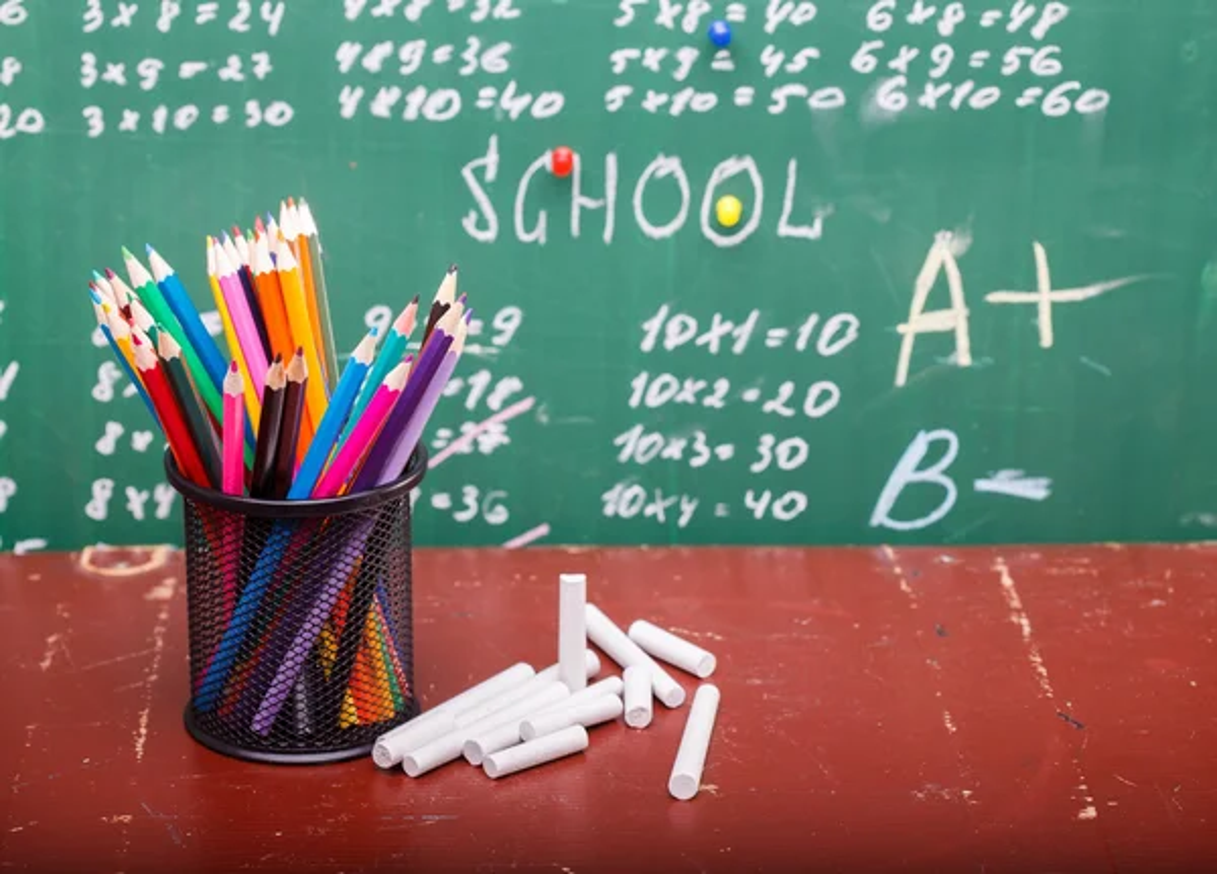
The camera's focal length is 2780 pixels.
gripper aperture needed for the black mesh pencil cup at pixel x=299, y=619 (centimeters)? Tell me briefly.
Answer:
Width-wise, the black mesh pencil cup at pixel x=299, y=619 comes in at 8.3 cm.
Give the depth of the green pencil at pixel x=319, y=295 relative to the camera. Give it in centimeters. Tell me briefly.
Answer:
The green pencil at pixel x=319, y=295 sits 106.2 cm from the camera.
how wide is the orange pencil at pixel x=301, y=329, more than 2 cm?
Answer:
no
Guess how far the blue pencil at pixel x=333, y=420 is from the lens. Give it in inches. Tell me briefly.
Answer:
The blue pencil at pixel x=333, y=420 is at a depth of 40.2 in.
